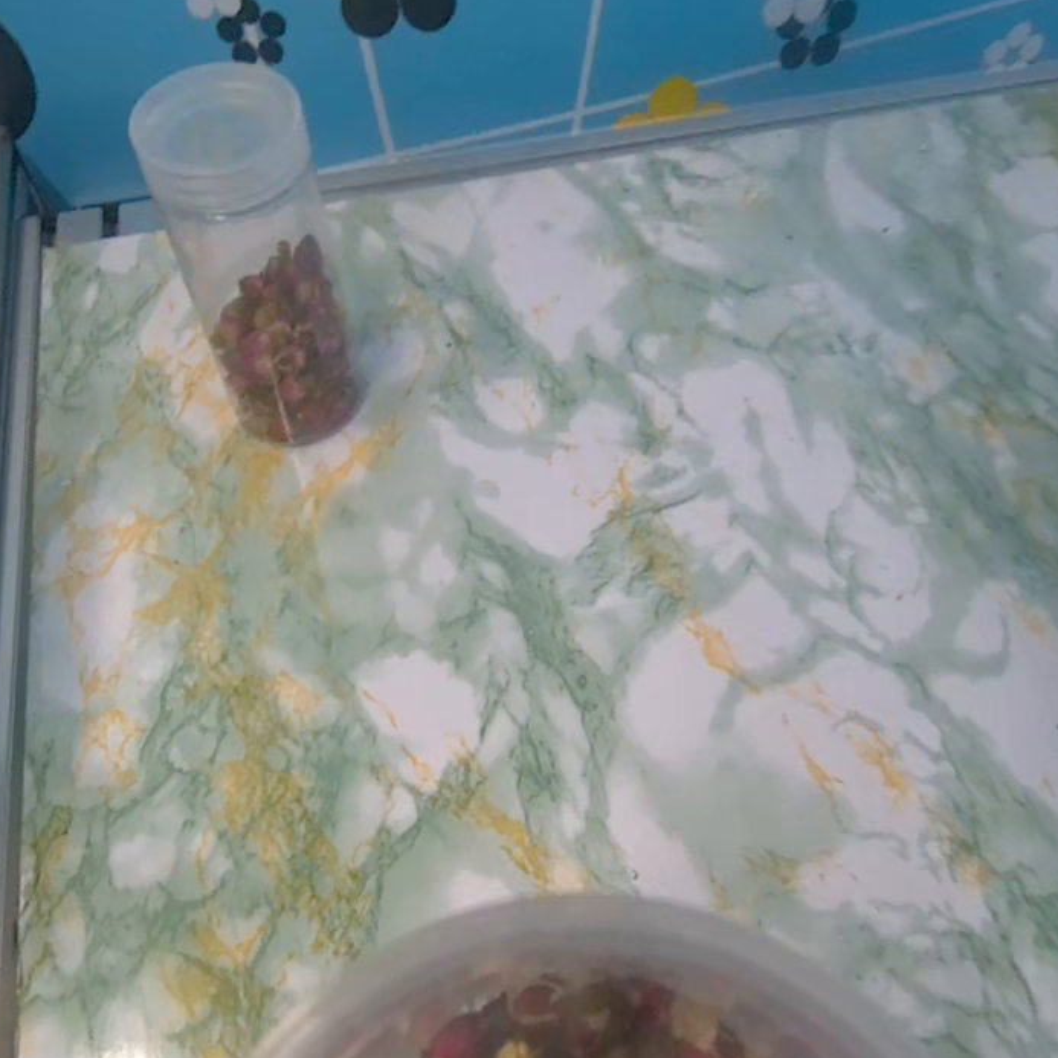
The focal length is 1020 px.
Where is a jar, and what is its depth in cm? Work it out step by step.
Location: (219, 124)
Edge pixels: (185, 279), (327, 228)
Size in the image = sqrt((327 - 185)**2 + (279 - 228)**2) = 151 px
True size ~ 5.3 cm
Distance from the camera = focal length * true size / size in the image = 1020 * 5.3 / 151 = 35.8 cm
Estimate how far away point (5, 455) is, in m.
0.418
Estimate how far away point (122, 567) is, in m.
0.393
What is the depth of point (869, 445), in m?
0.425
